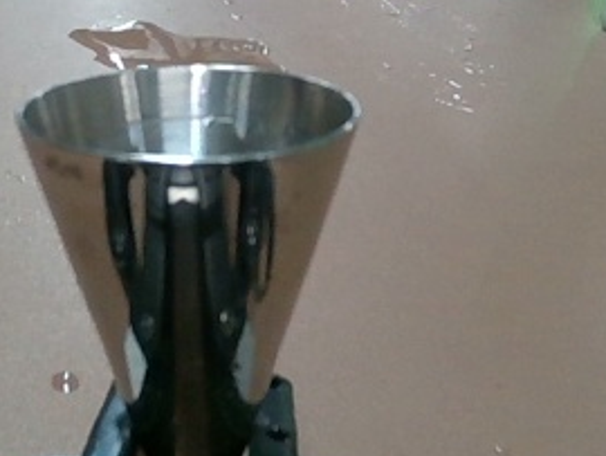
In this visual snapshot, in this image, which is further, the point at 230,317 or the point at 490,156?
the point at 490,156

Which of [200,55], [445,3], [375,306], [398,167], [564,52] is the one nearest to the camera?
[375,306]

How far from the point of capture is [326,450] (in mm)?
238

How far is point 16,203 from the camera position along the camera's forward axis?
13.41 inches

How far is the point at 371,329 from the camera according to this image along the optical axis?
0.290 metres

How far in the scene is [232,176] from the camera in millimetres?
94

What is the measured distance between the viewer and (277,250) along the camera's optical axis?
104 mm

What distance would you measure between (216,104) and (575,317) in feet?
0.692

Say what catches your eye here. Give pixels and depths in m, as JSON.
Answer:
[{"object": "cup", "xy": [187, 221], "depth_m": 0.096}]

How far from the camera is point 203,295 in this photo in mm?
103

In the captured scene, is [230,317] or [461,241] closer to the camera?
[230,317]

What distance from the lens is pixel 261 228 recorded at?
0.100 meters

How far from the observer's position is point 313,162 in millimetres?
100

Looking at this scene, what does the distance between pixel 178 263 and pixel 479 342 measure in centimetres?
20.4

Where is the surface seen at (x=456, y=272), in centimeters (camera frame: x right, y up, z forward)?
(5.6, -1.6, 32.6)

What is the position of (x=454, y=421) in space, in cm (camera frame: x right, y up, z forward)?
(4.2, -5.3, 25.4)

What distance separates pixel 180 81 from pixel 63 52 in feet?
1.339

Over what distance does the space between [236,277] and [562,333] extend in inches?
8.59
